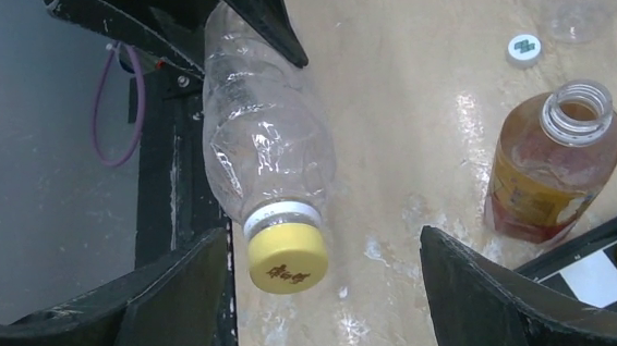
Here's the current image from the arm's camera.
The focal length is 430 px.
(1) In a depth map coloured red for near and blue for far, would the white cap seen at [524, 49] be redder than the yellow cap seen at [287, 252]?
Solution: no
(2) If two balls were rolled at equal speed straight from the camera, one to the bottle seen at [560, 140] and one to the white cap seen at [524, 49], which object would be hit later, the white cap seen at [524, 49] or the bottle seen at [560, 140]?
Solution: the white cap
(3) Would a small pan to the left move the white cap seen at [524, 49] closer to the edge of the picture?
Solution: yes
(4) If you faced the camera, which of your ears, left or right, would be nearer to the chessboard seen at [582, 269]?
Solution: left
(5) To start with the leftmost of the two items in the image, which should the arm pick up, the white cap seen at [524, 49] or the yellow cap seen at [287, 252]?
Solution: the yellow cap
